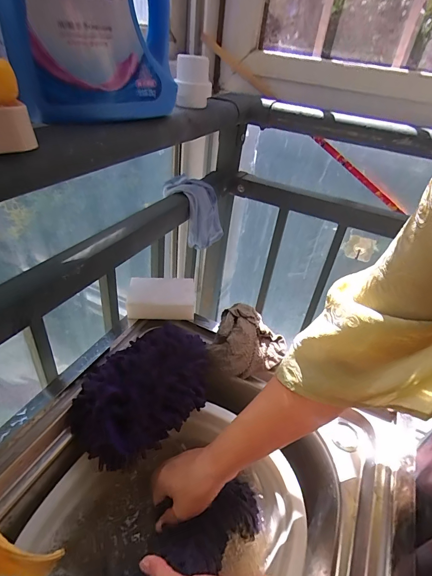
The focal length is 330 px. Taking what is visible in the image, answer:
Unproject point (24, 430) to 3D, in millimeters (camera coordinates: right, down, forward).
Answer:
(-218, 161, 379)

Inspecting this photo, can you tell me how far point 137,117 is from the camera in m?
0.395

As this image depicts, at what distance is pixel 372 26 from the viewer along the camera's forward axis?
0.572 metres

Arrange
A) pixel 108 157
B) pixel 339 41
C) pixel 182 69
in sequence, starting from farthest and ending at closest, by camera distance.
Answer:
1. pixel 339 41
2. pixel 182 69
3. pixel 108 157

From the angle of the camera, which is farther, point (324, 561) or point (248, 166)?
point (248, 166)

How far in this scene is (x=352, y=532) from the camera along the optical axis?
34.8cm

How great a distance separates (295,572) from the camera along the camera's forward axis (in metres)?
0.353

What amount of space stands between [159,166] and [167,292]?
0.329 metres

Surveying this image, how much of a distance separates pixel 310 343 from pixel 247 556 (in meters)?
0.269

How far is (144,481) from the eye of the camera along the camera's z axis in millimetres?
426

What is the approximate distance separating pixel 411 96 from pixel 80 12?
0.591m

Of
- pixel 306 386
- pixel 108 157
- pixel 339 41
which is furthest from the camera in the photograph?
pixel 339 41

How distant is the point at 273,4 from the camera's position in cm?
61.9

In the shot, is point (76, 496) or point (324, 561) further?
point (76, 496)

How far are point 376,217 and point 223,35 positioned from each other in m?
0.471

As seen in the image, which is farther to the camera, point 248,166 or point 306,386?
point 248,166

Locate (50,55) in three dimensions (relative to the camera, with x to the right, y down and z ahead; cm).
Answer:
(-15.7, -22.1, 31.7)

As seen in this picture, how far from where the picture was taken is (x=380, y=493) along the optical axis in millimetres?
366

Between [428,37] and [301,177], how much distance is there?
32.4cm

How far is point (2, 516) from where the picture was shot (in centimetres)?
33.7

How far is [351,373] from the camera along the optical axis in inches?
12.16

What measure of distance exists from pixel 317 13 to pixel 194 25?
22.7 centimetres

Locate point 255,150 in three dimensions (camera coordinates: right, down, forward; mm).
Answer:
(99, -341, 831)
